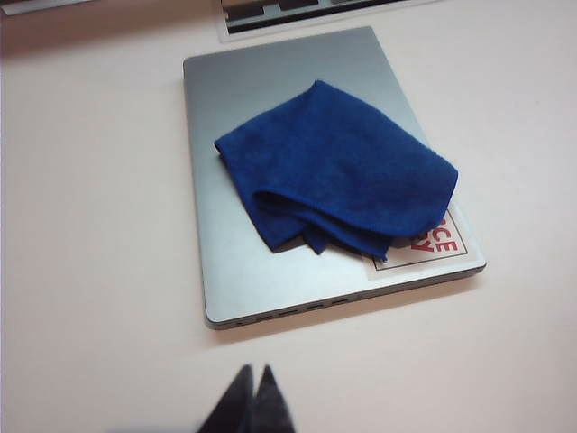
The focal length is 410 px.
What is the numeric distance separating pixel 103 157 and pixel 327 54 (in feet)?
0.896

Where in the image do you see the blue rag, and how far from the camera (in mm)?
[339, 170], 346 mm

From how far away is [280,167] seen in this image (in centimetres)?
35.2

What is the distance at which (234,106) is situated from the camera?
1.430 feet

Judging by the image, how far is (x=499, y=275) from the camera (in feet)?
1.120

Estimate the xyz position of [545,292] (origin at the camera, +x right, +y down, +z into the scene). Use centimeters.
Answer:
(20.1, 6.1, 33.2)

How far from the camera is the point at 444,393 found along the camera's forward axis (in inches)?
11.69

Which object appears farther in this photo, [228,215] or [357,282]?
[228,215]

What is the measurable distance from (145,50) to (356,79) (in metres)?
0.278

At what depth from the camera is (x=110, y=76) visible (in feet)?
1.658

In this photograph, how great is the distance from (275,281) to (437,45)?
14.33 inches

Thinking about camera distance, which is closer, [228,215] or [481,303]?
[481,303]

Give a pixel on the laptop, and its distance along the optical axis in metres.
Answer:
[233, 244], 0.348 metres

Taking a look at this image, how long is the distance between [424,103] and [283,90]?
15.5 centimetres

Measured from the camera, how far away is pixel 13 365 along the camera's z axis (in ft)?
1.071

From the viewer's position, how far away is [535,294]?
0.331m

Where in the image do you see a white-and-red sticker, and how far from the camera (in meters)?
(440, 242), 0.338 meters

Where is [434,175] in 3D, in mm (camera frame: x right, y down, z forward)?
(114, -35, 339)

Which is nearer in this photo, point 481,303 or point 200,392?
point 200,392

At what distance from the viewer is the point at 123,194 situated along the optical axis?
0.409 m
